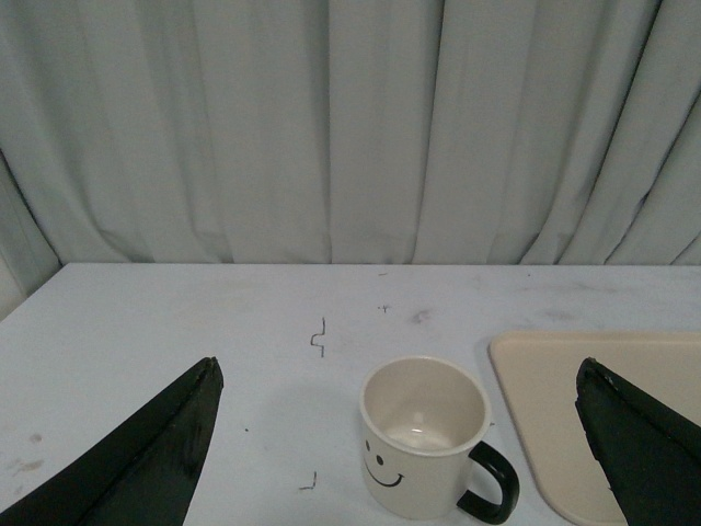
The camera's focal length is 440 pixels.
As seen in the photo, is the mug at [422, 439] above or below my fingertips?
below
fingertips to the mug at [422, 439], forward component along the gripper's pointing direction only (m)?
0.179 m
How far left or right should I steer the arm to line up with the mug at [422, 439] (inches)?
2.2 in to the right
